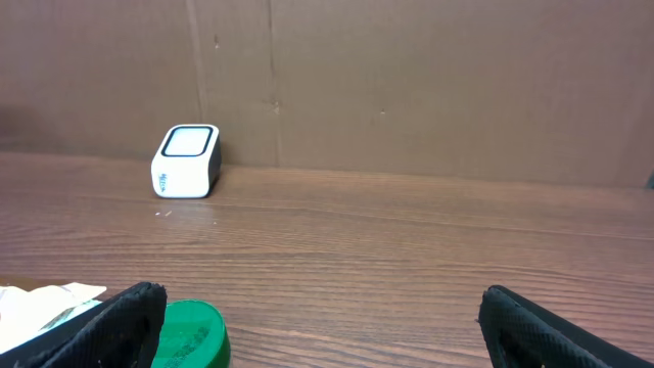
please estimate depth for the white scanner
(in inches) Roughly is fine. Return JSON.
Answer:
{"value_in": 20}
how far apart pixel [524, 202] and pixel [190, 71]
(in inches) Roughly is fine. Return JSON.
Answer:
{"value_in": 24}
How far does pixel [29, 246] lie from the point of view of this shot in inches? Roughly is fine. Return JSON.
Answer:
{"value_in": 16}
